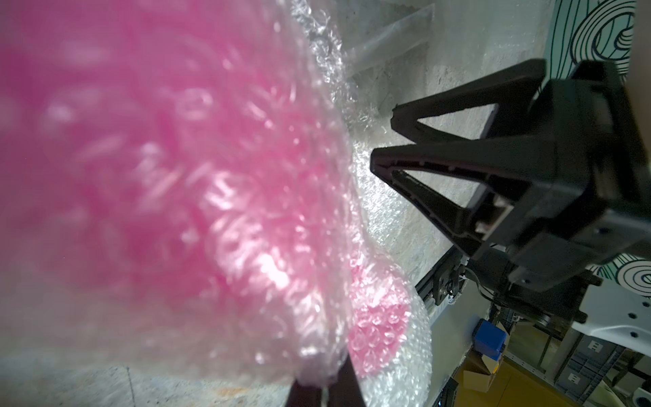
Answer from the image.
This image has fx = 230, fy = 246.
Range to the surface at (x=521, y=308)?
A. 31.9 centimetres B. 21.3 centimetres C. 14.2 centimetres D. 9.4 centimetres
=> A.
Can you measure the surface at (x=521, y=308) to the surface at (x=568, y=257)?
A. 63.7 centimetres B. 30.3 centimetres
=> B.
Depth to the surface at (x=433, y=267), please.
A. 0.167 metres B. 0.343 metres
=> B.
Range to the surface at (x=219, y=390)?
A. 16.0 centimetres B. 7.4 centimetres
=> A.
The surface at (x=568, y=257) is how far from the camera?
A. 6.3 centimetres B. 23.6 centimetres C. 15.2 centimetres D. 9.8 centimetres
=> D.
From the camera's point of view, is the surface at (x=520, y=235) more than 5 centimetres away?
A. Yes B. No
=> A.
